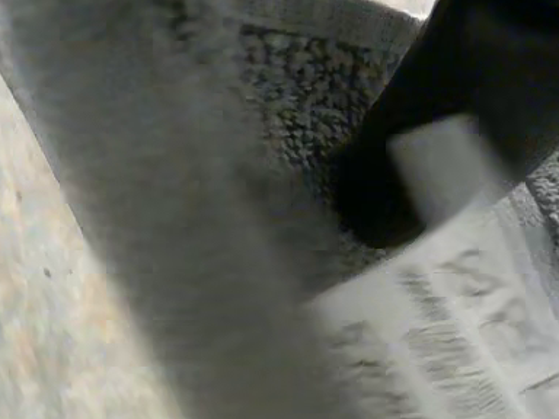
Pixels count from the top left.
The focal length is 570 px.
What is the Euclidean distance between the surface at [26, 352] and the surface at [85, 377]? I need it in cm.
That's roughly 7 centimetres.
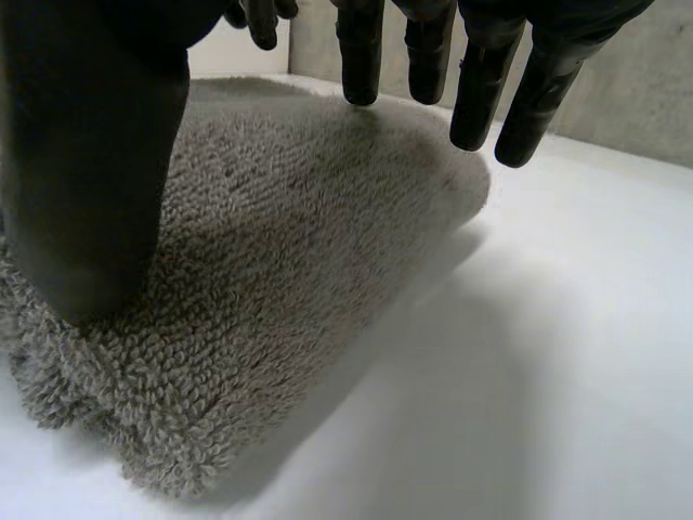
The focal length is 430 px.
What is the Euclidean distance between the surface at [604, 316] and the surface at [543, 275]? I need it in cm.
That's roughly 4 centimetres.
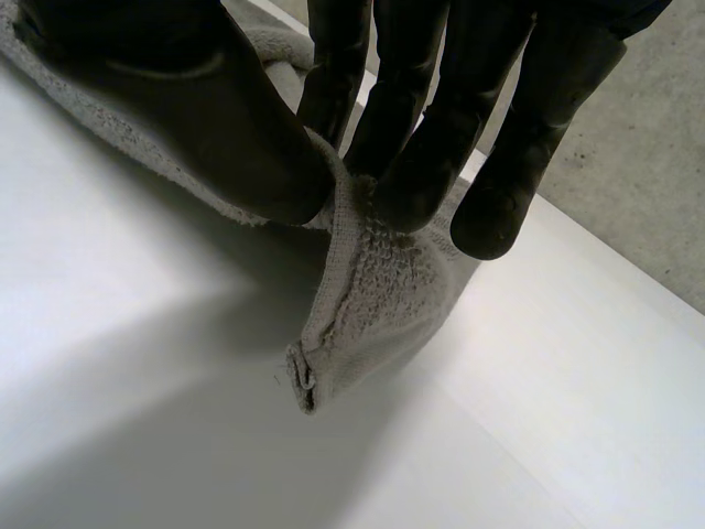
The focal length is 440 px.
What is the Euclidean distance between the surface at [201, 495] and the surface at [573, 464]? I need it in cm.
That's roughly 18 centimetres.
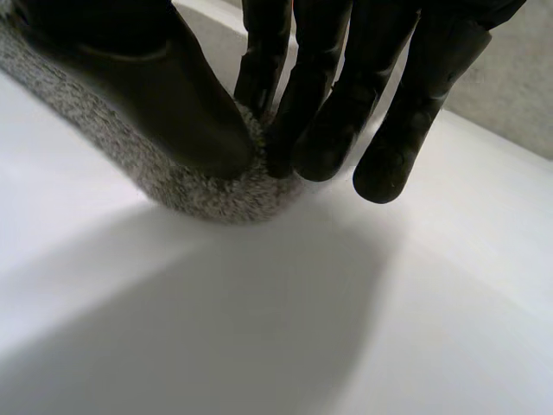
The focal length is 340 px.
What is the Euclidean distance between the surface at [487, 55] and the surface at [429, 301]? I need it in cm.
That's roughly 59 centimetres.
